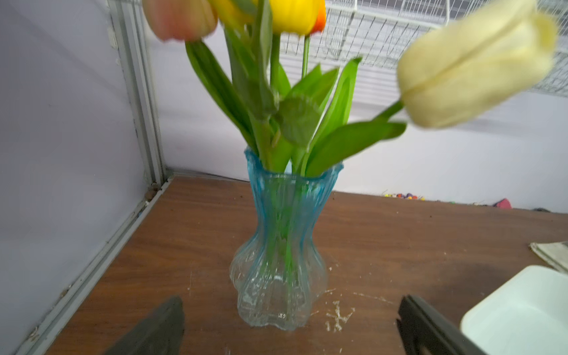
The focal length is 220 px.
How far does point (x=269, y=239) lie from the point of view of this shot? 8.4 inches
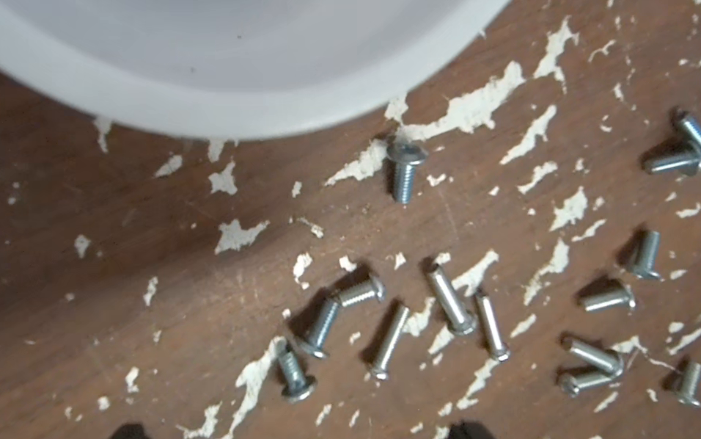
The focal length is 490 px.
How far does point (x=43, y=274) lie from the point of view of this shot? 4.6 inches
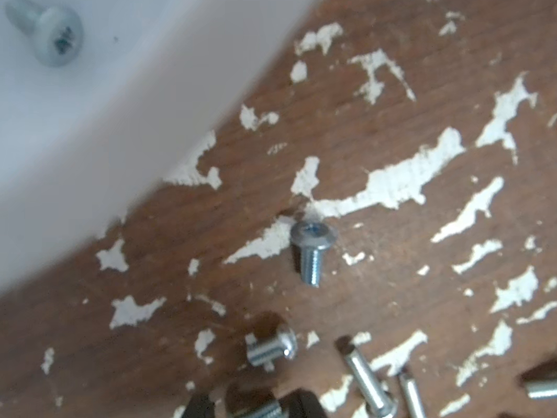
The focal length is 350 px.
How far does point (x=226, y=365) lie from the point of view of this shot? 4.0 inches
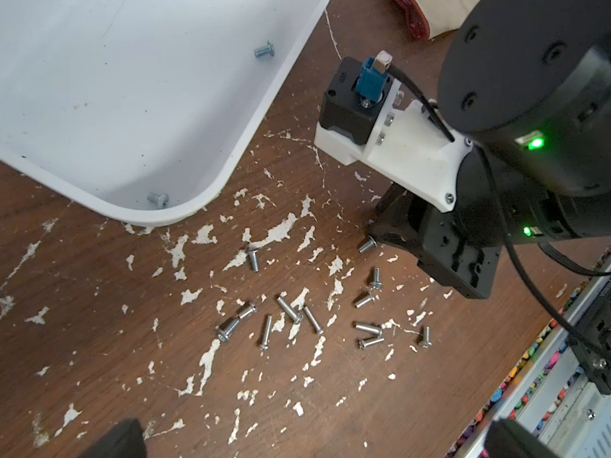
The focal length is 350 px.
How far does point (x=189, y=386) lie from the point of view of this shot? 9.1 inches
